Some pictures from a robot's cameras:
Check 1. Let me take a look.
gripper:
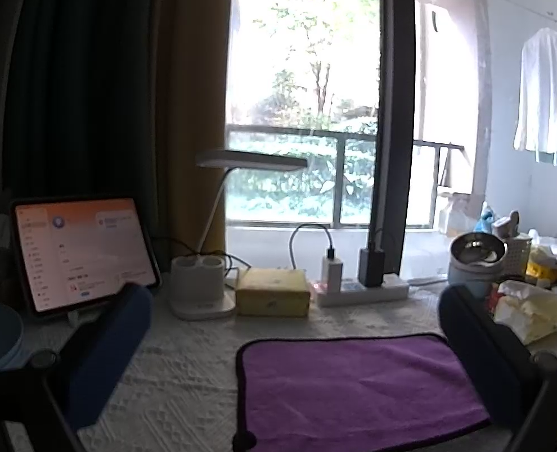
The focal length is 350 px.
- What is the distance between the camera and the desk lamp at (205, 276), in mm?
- about 557 mm
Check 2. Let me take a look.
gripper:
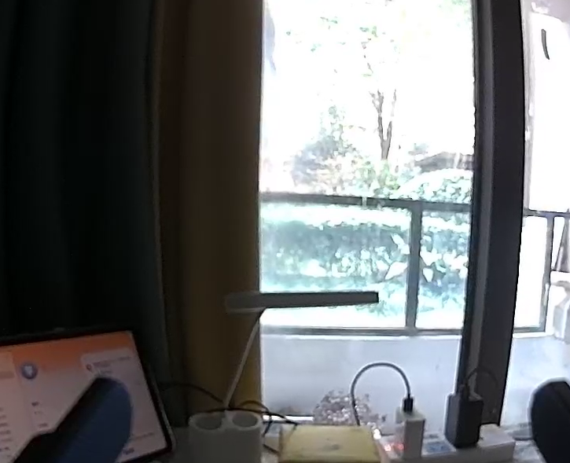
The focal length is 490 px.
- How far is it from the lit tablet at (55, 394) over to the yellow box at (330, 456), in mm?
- about 327 mm
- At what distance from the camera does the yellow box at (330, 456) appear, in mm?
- about 514 mm
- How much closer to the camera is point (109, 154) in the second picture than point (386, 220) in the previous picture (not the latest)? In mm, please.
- 229 mm
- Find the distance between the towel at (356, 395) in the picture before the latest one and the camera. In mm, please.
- about 352 mm
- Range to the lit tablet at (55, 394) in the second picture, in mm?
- about 486 mm
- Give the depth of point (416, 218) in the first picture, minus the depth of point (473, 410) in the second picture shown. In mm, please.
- 325 mm
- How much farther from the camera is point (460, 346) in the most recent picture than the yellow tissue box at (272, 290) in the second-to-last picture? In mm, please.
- 258 mm
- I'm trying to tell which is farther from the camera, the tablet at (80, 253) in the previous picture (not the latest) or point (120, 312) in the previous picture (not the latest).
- the tablet at (80, 253) in the previous picture (not the latest)
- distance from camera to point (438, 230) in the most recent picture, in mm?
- about 790 mm
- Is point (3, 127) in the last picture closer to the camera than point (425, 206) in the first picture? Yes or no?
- yes
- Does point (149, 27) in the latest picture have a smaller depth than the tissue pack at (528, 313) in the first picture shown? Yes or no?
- no
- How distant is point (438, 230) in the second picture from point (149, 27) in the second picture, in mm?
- about 554 mm
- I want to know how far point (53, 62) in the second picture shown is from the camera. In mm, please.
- about 556 mm
